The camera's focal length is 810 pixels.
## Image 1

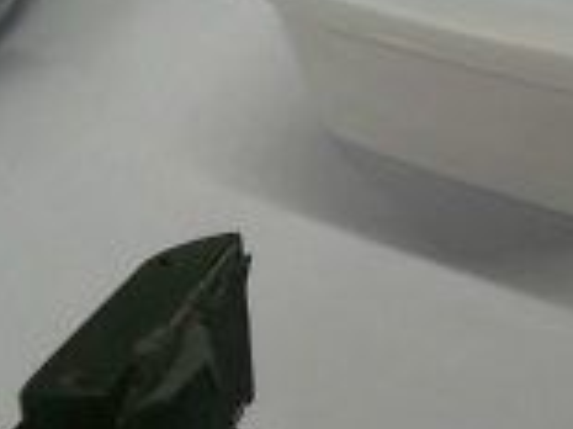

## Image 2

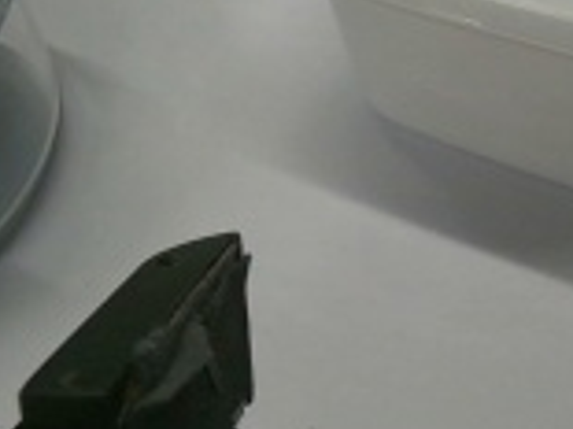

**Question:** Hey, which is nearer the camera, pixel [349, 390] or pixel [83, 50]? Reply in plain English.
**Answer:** Pixel [349, 390] is the nearer one.

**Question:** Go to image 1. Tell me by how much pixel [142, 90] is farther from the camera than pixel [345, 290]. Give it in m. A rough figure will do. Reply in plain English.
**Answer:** I'd say 0.07 metres.

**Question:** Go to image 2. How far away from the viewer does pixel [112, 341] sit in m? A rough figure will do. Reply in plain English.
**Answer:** That's 0.08 metres.

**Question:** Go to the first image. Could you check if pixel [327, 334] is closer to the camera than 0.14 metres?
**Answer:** no

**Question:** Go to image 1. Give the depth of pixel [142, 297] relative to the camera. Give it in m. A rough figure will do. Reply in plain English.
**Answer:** Looks like 0.09 metres.

